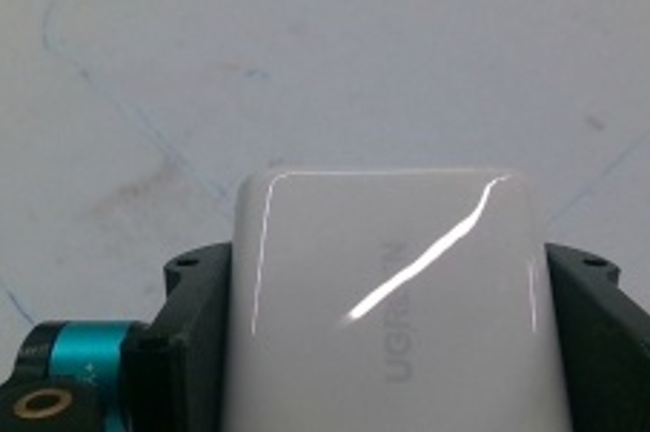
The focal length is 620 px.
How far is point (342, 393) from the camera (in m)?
0.084
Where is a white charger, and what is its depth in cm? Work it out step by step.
Location: (399, 407)
Edges: (230, 341), (556, 341)
Apparent span = 556 - 230 = 326 px
Physical span ≈ 4.7 cm
Depth = focal length * physical span / apparent span = 620 * 4.7 / 326 = 8.9 cm
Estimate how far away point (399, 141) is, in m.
0.169
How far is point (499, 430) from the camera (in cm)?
8.2
